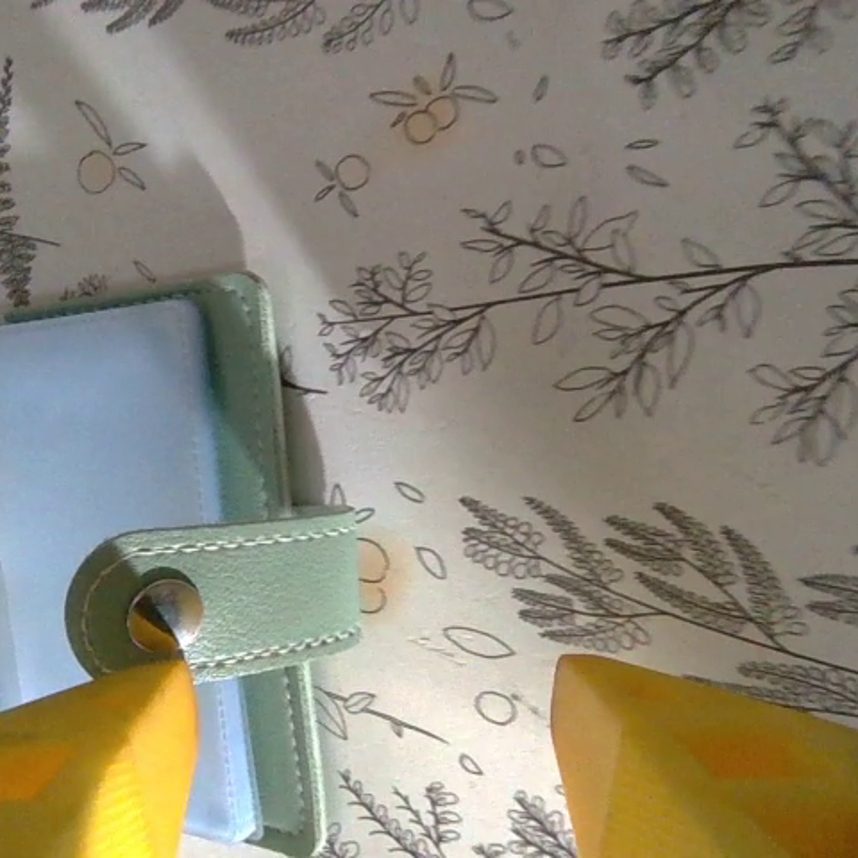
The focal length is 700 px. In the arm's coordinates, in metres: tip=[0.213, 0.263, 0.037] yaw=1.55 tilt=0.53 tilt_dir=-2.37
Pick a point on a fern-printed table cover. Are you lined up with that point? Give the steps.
Fern-printed table cover: at (594, 254)
Where the gripper would land: (430, 630)
Error right in the picture ≈ 0.026 m
Error up in the picture ≈ 0.060 m
Picture right, in the arm's axes = (cos(yaw), sin(yaw)) = (cos(1.55), sin(1.55)) = (0.021, 1.000)
Picture up, in the arm's axes = (-sin(yaw), cos(yaw)) = (-1.000, 0.021)
Move = error right × picture right + error up × picture up = 0.026 × (0.021, 1.000) + 0.060 × (-1.000, 0.021) = (-0.059, 0.027) m
Target = tip + move = (0.213, 0.263) + (-0.059, 0.027) = (0.154, 0.290) m
Length of the move = √((-0.059)² + 0.027²) = 0.065 m
Lined up (within 0.02 m)? 0.065 ≥ 0.02, so no
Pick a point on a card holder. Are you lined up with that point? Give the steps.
Card holder: at (272, 571)
Where the gripper would land: (430, 630)
Error right in the picture ≈ -0.018 m
Error up in the picture ≈ 0.014 m
Picture right, in the arm's axes = (cos(yaw), sin(yaw)) = (cos(1.55), sin(1.55)) = (0.021, 1.000)
Picture up, in the arm's axes = (-sin(yaw), cos(yaw)) = (-1.000, 0.021)
Move = error right × picture right + error up × picture up = -0.018 × (0.021, 1.000) + 0.014 × (-1.000, 0.021) = (-0.014, -0.018) m
Target = tip + move = (0.213, 0.263) + (-0.014, -0.018) = (0.199, 0.245) m
Length of the move = √((-0.014)² + (-0.018)²) = 0.023 m
Lined up (within 0.02 m)? 0.023 ≥ 0.02, so no
